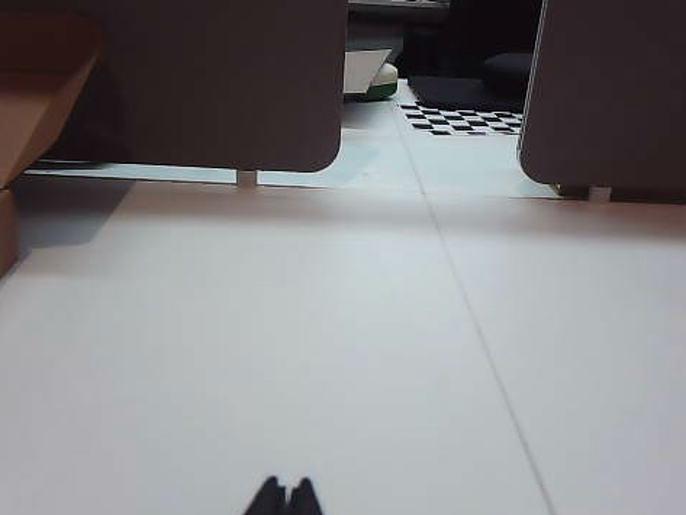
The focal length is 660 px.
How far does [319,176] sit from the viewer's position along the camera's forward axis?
0.78m

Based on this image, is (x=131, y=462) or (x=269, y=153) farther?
(x=269, y=153)

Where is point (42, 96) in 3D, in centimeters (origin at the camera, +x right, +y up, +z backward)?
(-27.8, 14.9, -61.7)

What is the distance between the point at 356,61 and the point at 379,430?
89.0cm

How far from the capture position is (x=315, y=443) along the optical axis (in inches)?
14.34

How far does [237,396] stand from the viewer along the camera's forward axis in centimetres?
39.6

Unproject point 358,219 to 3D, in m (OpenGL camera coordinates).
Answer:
(0.016, 0.038, -0.665)

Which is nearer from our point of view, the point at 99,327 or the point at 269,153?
the point at 99,327

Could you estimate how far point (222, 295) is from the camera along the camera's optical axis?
1.667 feet

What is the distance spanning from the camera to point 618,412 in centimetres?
40.5

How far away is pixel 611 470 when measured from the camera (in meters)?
0.36

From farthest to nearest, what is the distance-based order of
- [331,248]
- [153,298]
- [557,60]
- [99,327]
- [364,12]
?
[364,12]
[557,60]
[331,248]
[153,298]
[99,327]

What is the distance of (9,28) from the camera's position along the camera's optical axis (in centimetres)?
63.2

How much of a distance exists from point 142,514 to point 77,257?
293 mm

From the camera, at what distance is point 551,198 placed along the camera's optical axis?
0.76 metres

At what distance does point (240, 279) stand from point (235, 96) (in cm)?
23.8

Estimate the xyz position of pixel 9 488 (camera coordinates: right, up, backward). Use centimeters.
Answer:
(-16.1, -11.1, -32.4)

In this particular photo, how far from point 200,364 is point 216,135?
0.34 metres

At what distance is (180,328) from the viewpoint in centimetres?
46.1

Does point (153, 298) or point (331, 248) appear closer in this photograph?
point (153, 298)

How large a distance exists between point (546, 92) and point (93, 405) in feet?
1.77

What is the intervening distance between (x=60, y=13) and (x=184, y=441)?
47.0cm

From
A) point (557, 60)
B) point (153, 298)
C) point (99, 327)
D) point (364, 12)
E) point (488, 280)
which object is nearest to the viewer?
point (99, 327)
